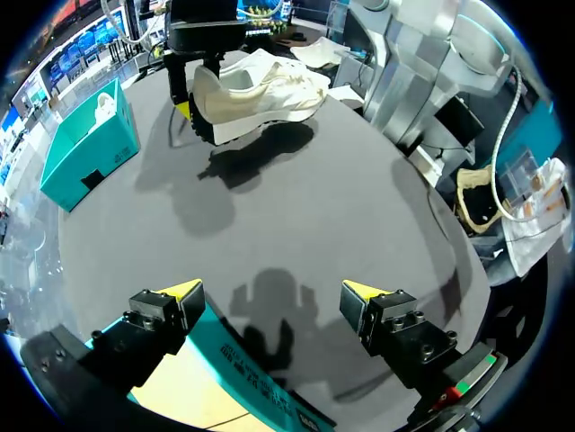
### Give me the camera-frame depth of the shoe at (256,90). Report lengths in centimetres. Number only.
22.2

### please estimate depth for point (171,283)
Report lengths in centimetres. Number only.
27.0

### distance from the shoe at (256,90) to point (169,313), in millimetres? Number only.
268

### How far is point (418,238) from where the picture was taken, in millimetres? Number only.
354

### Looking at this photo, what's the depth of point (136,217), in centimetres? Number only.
30.8

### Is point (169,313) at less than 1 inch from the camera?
nope

